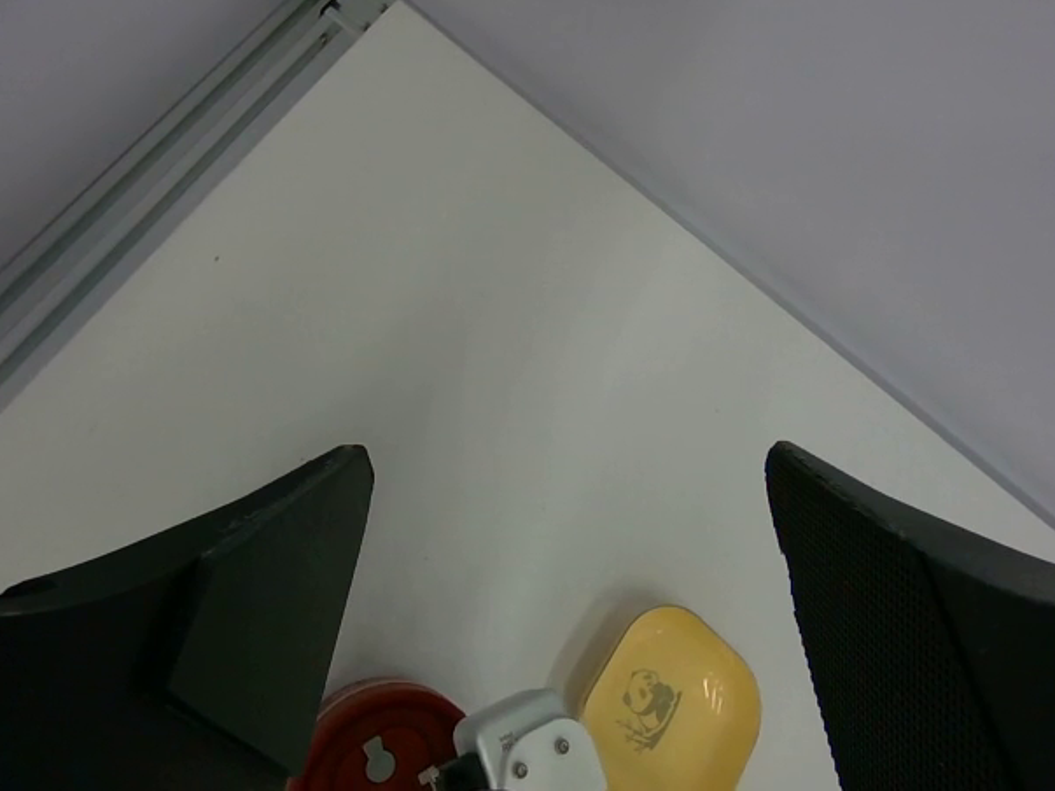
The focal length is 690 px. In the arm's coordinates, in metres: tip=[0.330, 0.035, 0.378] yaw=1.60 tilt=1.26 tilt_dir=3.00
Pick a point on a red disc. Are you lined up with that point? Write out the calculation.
Red disc: at (384, 730)
Where the gripper would land if lowered straight down: (315, 566)
Gap right in the picture ≈ 0.040 m
Gap up in the picture ≈ -0.094 m
Picture right, in the arm's axes = (cos(yaw), sin(yaw)) = (cos(1.60), sin(1.60)) = (-0.029, 1.000)
Picture up, in the arm's axes = (-sin(yaw), cos(yaw)) = (-1.000, -0.029)
Move = gap right · picture right + gap up · picture up = 0.040 · (-0.029, 1.000) + (-0.094) · (-1.000, -0.029) = (0.093, 0.043) m
New position = tip + move = (0.330, 0.035) + (0.093, 0.043) = (0.423, 0.078) m
Distance to move = √(0.093² + 0.043²) = 0.102 m
Lined up (within 0.02 m)? 0.102 ≥ 0.02, so no
